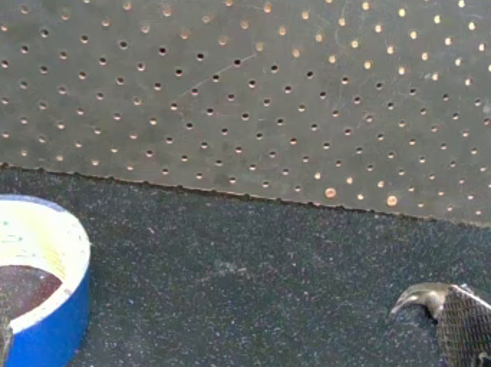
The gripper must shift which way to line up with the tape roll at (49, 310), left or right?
Left.
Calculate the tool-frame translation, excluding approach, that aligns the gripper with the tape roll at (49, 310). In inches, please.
Left by 3.0 inches, down by 3.1 inches.
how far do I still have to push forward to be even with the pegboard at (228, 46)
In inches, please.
9.6 inches.
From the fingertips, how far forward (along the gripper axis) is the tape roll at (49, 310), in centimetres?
6.6 centimetres.
